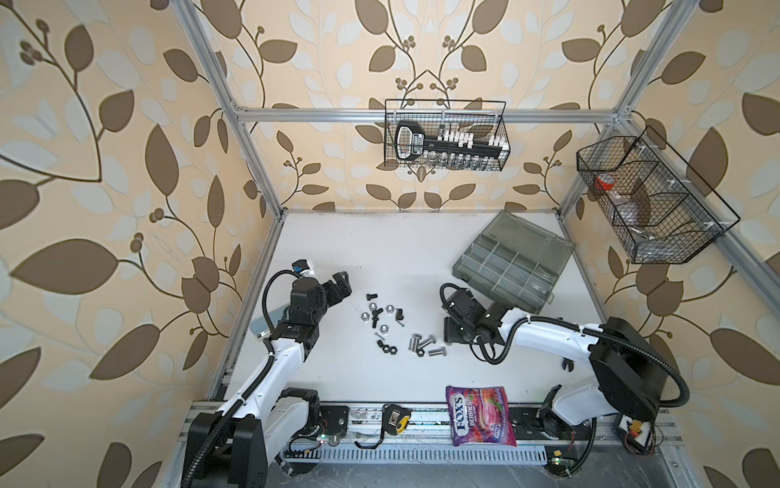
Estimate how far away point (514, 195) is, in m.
1.199
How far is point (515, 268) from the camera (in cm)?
98.9
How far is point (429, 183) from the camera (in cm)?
116.2
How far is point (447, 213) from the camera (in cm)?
122.9
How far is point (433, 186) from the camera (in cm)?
116.9
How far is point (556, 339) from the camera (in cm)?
50.9
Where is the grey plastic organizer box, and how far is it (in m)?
(515, 260), 1.059 m
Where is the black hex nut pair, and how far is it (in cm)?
(386, 349), 87.5 cm
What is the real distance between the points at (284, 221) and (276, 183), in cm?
15.4
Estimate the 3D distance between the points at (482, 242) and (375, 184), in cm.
46.4
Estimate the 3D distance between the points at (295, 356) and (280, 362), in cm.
3.0
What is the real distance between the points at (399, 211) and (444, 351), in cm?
62.0
